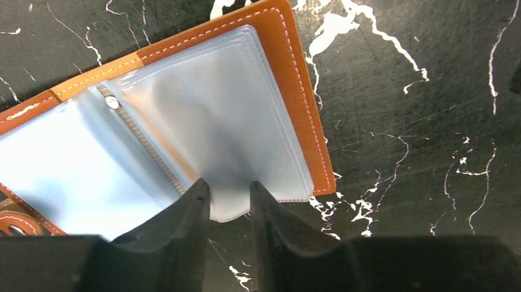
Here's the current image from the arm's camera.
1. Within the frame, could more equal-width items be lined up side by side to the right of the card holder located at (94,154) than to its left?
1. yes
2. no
1.
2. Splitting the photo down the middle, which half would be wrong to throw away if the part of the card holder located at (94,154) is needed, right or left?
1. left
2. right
1.
